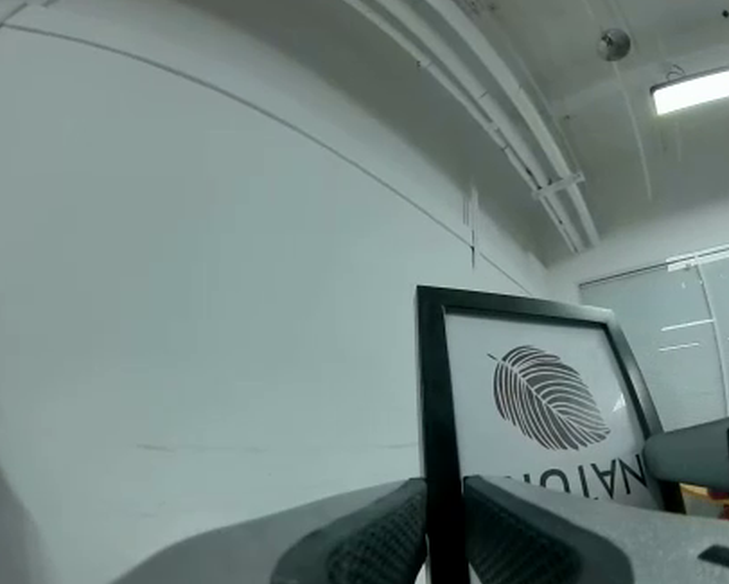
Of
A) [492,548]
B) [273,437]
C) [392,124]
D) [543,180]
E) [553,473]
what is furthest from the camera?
[543,180]

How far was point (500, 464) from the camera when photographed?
0.096 meters

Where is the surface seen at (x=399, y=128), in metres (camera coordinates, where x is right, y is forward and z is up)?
(0.159, 1.503, 0.945)

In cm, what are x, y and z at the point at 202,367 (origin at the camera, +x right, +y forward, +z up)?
(-42.1, 66.3, -17.4)

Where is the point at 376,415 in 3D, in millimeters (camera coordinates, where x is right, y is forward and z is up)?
(27, 886, -426)

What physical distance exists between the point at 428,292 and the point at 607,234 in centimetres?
296.9

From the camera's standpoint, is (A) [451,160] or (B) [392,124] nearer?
(B) [392,124]

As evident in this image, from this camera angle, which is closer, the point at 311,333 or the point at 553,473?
the point at 553,473

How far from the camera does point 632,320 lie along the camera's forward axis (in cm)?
158.5

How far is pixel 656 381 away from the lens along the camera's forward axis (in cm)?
126.9

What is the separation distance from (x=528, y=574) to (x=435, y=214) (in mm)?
1537

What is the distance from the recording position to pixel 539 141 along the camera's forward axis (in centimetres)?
139.7

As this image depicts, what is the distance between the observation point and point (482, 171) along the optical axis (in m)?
2.042

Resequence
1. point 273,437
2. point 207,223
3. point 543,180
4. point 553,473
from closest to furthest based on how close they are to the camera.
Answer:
1. point 553,473
2. point 273,437
3. point 207,223
4. point 543,180

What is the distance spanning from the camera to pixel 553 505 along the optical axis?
2.01 inches

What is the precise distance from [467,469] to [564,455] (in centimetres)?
5.3

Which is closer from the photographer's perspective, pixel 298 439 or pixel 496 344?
pixel 496 344

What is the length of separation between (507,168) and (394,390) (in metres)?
2.536

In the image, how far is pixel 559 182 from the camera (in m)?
1.581

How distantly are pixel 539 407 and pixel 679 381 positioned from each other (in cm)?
254.6

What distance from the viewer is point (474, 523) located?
7.3 centimetres

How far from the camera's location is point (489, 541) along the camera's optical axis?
2.45 inches

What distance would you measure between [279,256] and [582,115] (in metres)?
2.888
